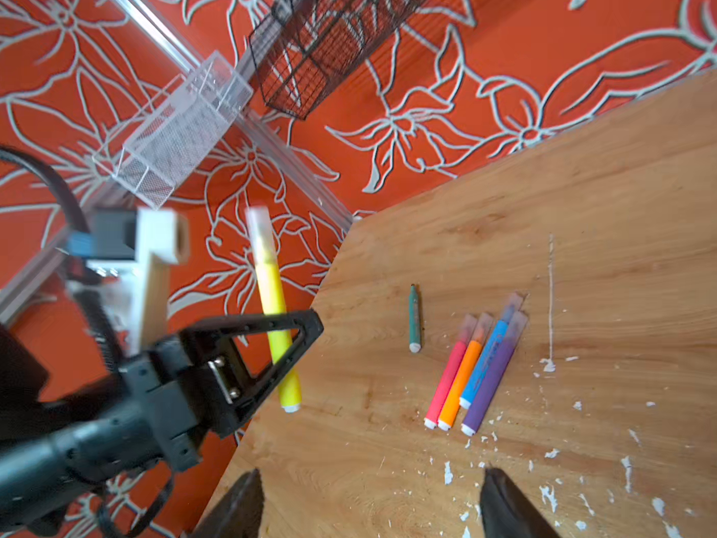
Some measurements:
> Is the green marker located at [412, 297] to be moved right or left in the image to line up with the gripper, which stays still?
left
> To reach where the green marker located at [412, 297] sits, must the purple marker located at [498, 365] move closer to the camera or farther from the camera?
farther
> would moving the gripper left put more distance between it and the purple marker located at [498, 365]? Write 1 for yes and 0 for no.
1
